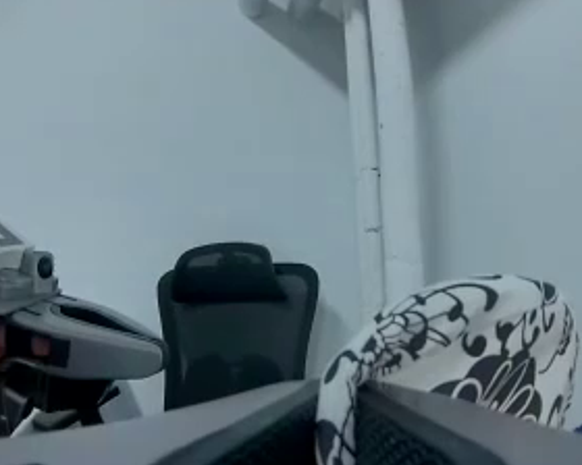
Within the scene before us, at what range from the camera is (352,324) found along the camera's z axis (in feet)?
3.501

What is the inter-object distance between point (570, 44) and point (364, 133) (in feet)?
1.570

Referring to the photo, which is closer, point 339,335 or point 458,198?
point 458,198

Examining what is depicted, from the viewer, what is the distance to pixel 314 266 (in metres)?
1.044

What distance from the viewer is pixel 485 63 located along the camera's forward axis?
0.533 metres

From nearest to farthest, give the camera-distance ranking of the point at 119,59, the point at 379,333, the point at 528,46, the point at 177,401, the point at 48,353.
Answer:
1. the point at 379,333
2. the point at 48,353
3. the point at 528,46
4. the point at 177,401
5. the point at 119,59

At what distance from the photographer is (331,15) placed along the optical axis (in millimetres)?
1040

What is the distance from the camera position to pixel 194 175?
0.978 metres

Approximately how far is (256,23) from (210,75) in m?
0.263

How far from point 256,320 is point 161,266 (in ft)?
1.167

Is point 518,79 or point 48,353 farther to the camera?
point 518,79

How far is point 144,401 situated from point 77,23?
51.68 inches

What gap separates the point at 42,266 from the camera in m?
0.231

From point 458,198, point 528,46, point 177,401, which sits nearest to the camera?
point 528,46

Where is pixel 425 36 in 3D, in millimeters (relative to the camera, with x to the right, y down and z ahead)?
(357, -548, 733)

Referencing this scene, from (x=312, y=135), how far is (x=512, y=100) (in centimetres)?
66.5

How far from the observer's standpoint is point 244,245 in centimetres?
86.1

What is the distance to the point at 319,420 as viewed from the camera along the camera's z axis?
0.299 ft

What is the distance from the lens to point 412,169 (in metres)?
0.610

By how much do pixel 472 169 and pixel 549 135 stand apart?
21.4 cm

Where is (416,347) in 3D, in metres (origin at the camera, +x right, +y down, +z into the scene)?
(0.045, 0.042, 0.103)

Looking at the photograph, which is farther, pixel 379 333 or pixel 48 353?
pixel 48 353

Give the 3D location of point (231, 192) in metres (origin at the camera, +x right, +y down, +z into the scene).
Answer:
(-0.190, -0.129, 0.997)
